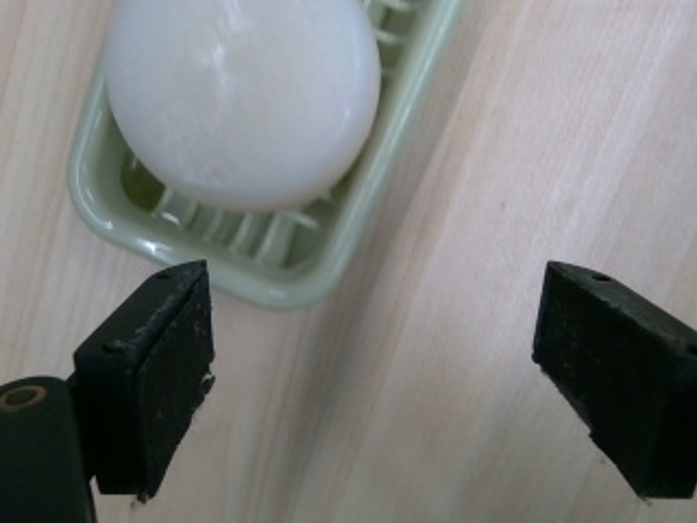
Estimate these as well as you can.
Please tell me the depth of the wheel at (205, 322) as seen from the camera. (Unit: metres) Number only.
Not in frame
Please tell me the depth of the pale green ribbed soap dish at (301, 256) as seen from the camera. (Unit: metres) Number only.
0.143
Please tell me whether the white oval soap bar at (242, 92) or the surface at (539, 397) is farther from the camera.
surface at (539, 397)
